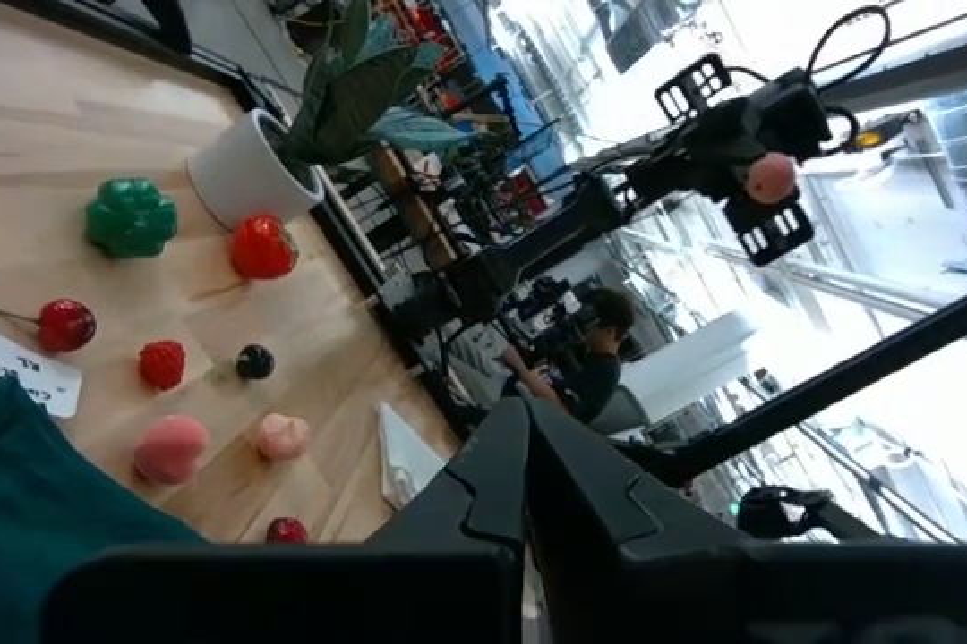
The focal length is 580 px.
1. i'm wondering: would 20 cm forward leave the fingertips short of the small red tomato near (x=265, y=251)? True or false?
true
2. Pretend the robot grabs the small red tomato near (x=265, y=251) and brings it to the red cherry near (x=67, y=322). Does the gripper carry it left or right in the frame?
left
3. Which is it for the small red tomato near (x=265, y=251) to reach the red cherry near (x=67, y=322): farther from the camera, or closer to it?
closer
